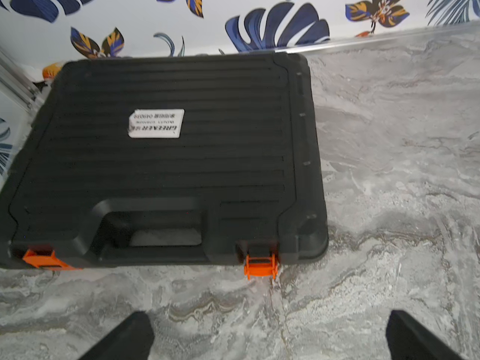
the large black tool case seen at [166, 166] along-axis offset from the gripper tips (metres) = 0.195
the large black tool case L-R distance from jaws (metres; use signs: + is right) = -0.113
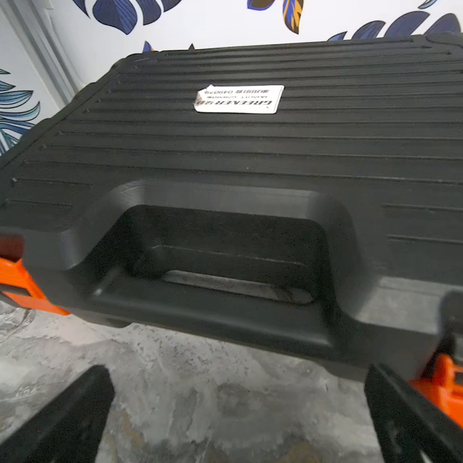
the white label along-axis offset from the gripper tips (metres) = 0.152
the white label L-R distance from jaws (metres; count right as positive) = 0.006
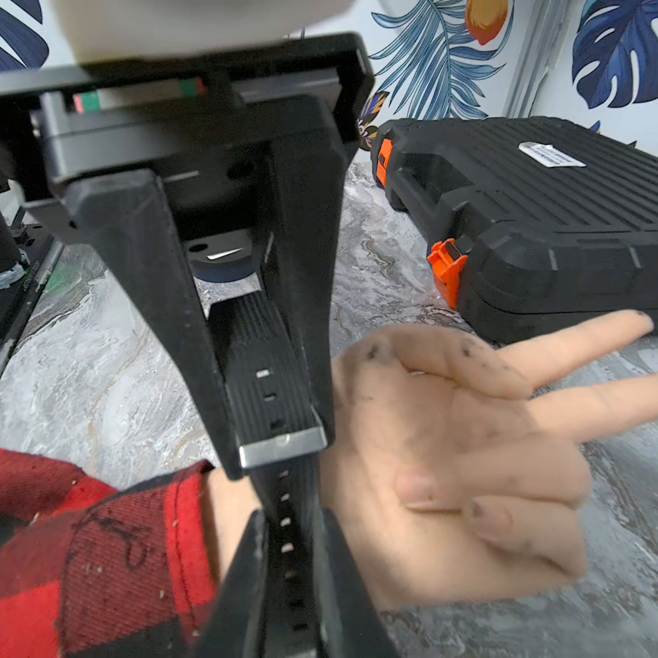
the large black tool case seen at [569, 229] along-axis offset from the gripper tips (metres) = 0.210
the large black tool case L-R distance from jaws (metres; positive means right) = 0.200
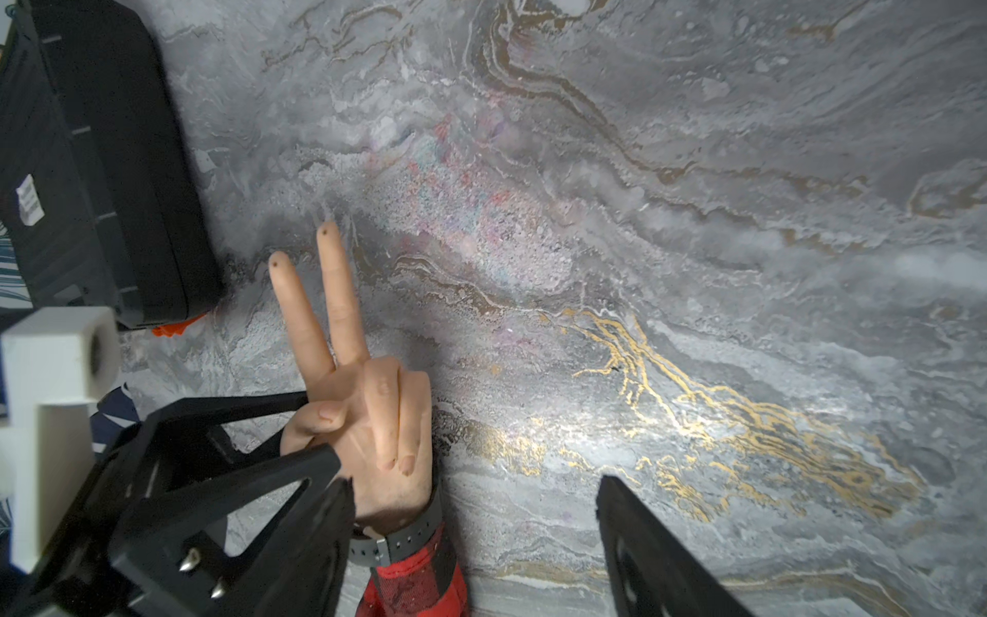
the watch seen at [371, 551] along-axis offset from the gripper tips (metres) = 0.060
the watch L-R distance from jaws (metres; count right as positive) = -0.065
